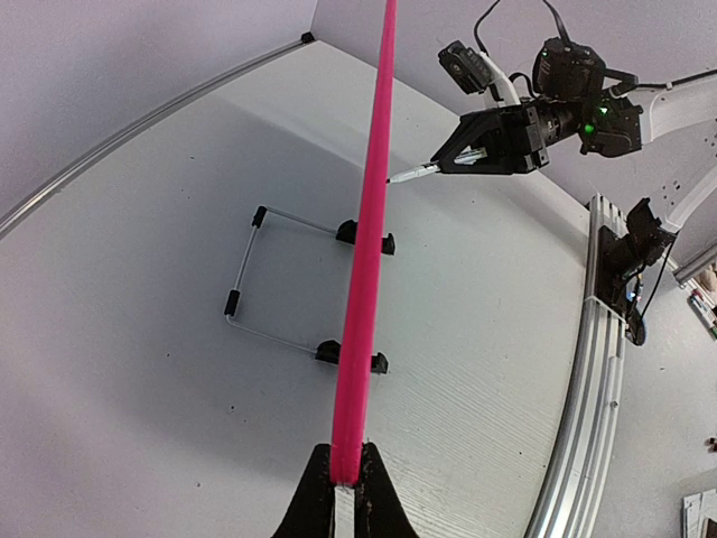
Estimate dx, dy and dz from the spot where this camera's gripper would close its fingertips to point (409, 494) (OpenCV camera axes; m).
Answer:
(0.059, 0.178, 0.233)

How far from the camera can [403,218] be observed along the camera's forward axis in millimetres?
520

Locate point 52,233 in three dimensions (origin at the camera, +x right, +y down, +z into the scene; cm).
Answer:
(-36.1, -3.5, 36.6)

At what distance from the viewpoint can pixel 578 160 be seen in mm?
679

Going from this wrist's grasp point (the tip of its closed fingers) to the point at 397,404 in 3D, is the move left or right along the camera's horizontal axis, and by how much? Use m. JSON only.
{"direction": "right", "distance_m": 0.050}

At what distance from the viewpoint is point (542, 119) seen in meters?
0.35

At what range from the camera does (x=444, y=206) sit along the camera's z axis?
1.822ft

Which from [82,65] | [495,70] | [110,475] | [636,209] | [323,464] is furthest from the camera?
[636,209]

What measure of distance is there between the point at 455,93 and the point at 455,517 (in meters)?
0.74

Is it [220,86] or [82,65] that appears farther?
[220,86]

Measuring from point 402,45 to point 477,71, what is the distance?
18.23 inches

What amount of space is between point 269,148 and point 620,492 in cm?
69.8

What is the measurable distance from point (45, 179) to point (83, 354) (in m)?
0.27

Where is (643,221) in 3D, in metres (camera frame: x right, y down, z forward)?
(0.486, -0.067, 0.498)

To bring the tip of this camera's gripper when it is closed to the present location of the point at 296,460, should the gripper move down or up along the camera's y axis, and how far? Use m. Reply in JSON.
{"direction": "down", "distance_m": 0.133}

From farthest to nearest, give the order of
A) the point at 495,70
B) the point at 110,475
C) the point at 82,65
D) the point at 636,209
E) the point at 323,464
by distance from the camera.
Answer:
the point at 636,209 → the point at 82,65 → the point at 495,70 → the point at 110,475 → the point at 323,464

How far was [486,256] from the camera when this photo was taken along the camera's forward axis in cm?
52.6

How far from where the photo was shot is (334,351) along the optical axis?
38.9 cm

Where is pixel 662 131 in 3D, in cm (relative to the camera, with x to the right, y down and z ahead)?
(36.9, -15.3, 32.5)

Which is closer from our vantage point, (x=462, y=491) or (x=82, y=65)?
(x=462, y=491)

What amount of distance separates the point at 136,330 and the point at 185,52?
17.56 inches

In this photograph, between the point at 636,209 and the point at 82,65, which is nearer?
the point at 82,65

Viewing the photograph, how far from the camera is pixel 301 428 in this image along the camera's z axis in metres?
0.34

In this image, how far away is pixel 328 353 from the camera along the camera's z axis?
38.5cm

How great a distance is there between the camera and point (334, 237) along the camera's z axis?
472 millimetres

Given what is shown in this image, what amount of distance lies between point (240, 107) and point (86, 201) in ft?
0.93

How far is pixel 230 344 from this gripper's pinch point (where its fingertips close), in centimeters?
29.8
